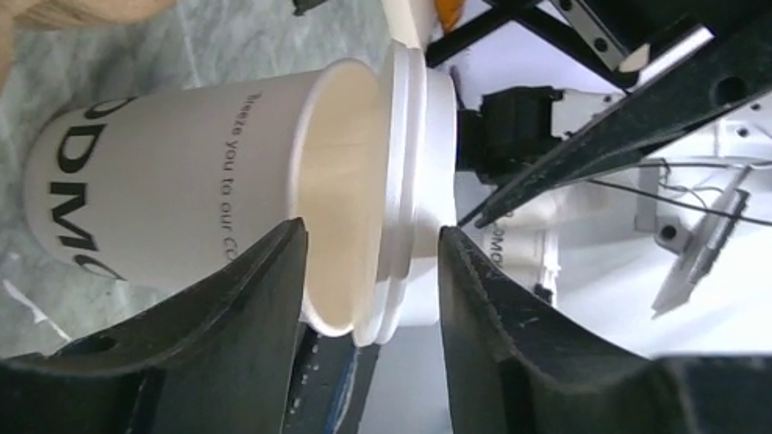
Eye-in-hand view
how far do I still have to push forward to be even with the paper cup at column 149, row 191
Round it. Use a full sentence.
Counting only the direction the gripper points, the paper cup at column 149, row 191 is ahead of the jaw tips by 0.03 m.
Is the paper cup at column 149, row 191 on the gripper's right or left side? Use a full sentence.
The side of the gripper that the paper cup at column 149, row 191 is on is the left.
